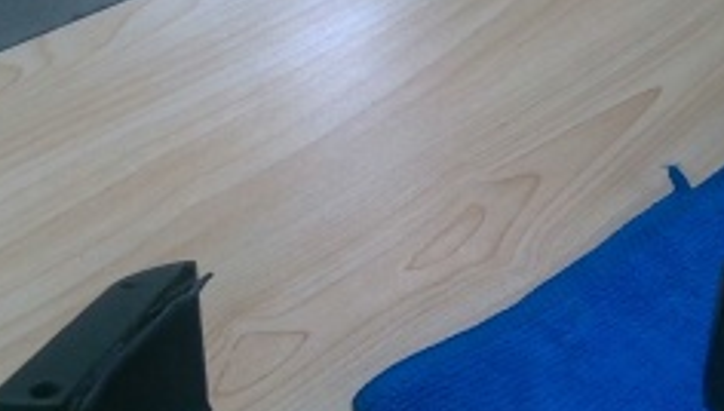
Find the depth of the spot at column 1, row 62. 28 cm
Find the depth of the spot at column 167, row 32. 29 cm
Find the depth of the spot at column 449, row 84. 27 cm
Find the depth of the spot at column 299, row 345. 19 cm
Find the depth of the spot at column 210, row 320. 20 cm
